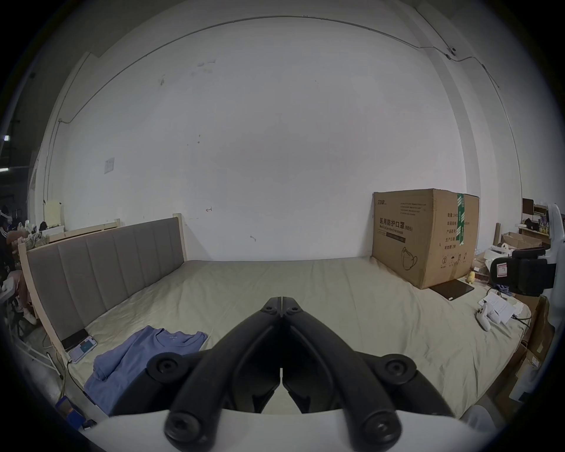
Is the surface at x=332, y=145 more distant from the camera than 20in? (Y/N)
Y

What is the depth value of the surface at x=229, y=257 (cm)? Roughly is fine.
122cm or so.

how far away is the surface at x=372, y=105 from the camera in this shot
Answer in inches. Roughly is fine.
40in, roughly.

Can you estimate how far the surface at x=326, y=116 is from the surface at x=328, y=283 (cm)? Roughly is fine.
Looks like 115cm.

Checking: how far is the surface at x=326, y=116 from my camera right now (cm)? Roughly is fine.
Approximately 105cm.

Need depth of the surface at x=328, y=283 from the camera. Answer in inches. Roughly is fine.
It's about 31in away.

